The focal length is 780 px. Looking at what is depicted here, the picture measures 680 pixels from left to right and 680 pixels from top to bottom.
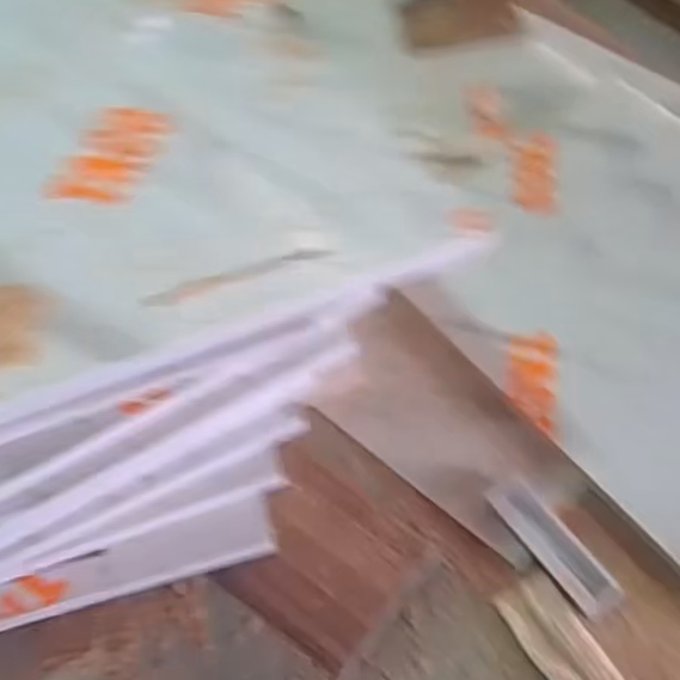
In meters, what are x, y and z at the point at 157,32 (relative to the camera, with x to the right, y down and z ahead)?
(-0.158, -0.266, 0.687)

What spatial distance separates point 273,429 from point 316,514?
0.309 feet

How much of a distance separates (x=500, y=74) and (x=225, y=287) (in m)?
0.611

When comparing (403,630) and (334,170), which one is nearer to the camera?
(334,170)

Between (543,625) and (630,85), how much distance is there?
66.7cm

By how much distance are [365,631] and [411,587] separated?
53mm

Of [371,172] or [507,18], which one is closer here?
[371,172]

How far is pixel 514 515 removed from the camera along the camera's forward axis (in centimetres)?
67.9

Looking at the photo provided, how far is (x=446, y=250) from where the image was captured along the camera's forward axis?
59.6 centimetres

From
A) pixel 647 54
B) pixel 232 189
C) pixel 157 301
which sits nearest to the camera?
pixel 157 301

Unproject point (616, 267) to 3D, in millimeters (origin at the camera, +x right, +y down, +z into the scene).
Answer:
(277, -73, 778)

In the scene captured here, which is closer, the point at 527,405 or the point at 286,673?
the point at 286,673

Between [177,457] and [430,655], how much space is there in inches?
10.31

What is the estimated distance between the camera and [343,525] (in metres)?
0.695

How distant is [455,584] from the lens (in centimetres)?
65.8

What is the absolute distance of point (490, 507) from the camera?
68.5 cm

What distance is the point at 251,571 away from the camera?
0.678m

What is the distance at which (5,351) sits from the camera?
428 mm

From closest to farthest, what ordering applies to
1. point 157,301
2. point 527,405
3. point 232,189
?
1. point 157,301
2. point 232,189
3. point 527,405

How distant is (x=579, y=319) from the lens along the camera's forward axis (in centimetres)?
77.1

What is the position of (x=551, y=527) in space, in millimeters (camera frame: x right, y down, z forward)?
(183, 162, 668)

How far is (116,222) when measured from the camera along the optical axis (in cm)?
50.8

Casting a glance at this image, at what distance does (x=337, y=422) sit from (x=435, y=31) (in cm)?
58.9
